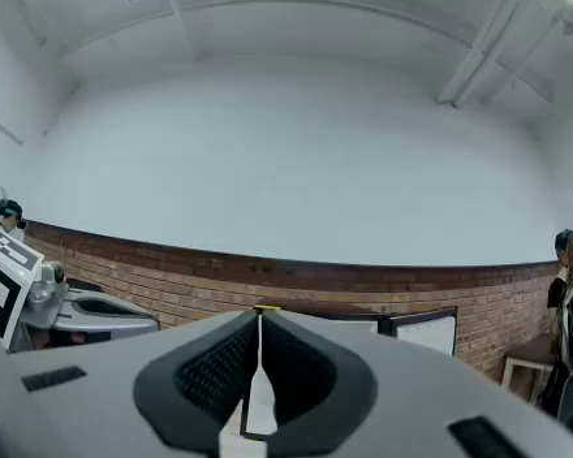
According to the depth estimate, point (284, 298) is 991 mm from the camera.
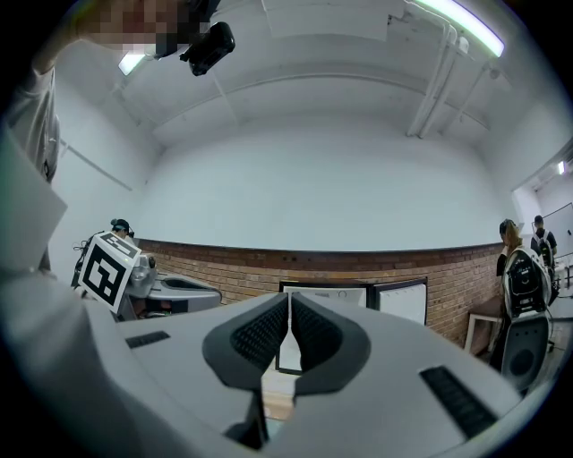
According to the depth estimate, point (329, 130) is 1224 mm from the camera.
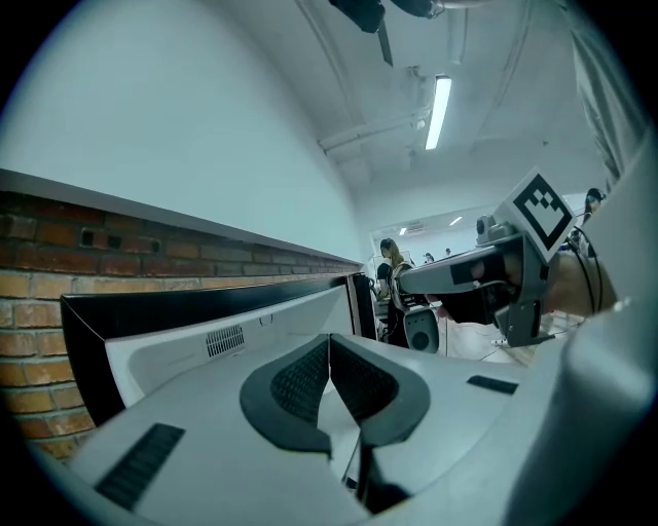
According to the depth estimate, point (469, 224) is 3801 mm from the camera.
